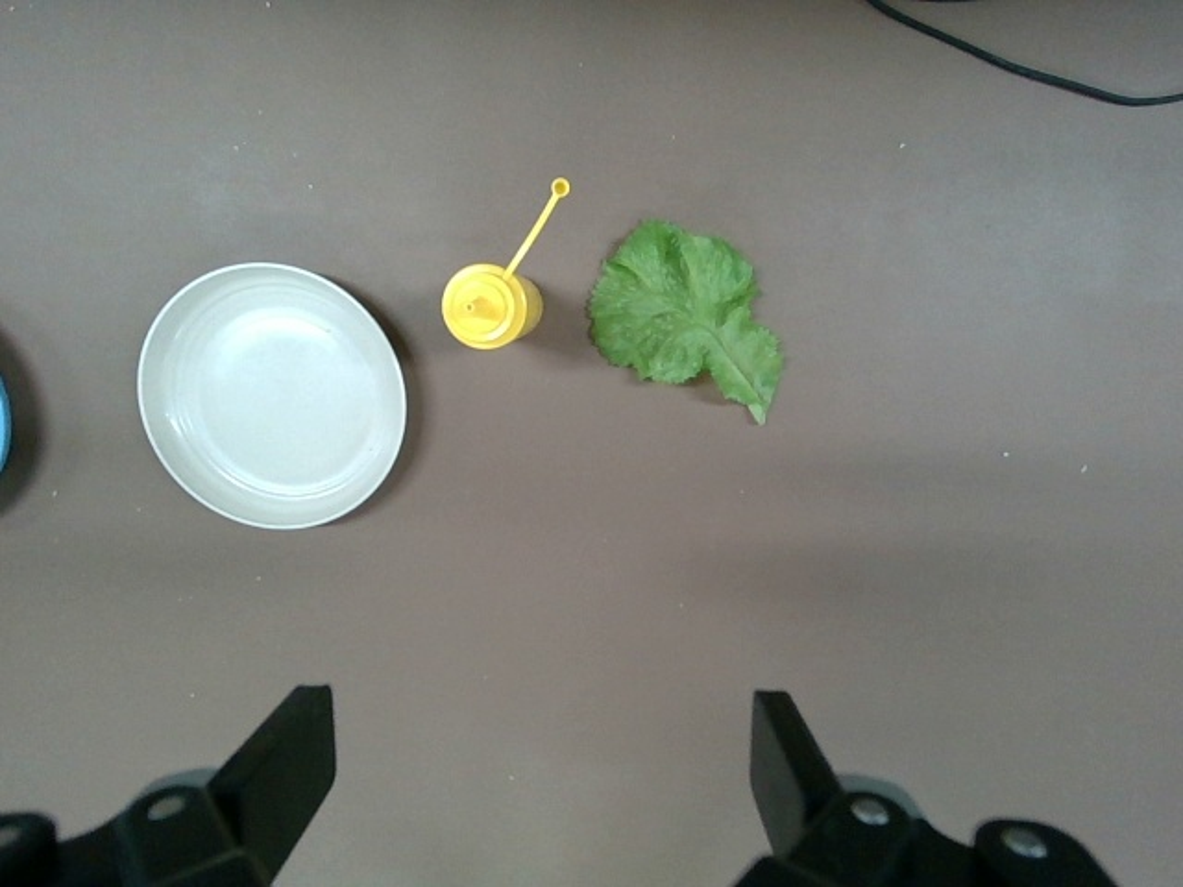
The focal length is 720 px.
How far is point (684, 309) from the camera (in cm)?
52.4
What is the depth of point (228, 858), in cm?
9.0
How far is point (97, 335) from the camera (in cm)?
54.1
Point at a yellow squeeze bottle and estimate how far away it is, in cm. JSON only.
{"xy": [490, 303], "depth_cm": 38.8}
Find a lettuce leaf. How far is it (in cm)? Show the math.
Location: (675, 291)
Edges: (599, 278), (781, 347)
Size in pixels = √((781 − 599)² + (347 − 278)²) = 195 px
Actual size ≈ 14.5 cm
Distance = focal length × actual size ÷ size in pixels = 720 × 14.5 ÷ 195 = 53.5 cm
